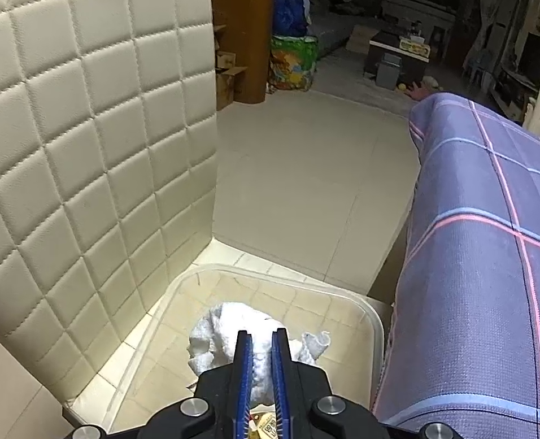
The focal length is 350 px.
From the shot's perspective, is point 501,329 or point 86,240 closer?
point 501,329

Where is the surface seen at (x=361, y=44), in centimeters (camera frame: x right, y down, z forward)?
(119.6, -229.6, 401.7)

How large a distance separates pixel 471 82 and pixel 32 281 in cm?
535.5

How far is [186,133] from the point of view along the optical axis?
42.7 cm

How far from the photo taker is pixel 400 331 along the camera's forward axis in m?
0.24

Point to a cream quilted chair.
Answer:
(35, 139)

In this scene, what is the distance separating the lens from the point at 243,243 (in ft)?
4.26

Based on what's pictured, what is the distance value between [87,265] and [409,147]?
7.049 feet

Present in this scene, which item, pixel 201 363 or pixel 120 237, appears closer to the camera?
pixel 201 363

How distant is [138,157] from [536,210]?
0.44 metres

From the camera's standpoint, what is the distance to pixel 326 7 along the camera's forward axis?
4.70 metres

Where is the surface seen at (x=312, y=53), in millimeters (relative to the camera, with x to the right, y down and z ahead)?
(334, -1290, 2468)

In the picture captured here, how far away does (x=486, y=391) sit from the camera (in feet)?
0.46

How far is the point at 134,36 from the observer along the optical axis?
11.88 inches

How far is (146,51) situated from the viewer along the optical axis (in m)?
0.32

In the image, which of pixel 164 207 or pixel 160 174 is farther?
pixel 164 207

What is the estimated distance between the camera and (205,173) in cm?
50.3

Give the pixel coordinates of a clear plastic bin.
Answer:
[365, 314]

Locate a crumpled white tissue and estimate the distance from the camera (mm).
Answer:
[224,334], 132 mm

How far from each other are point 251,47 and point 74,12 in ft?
6.64
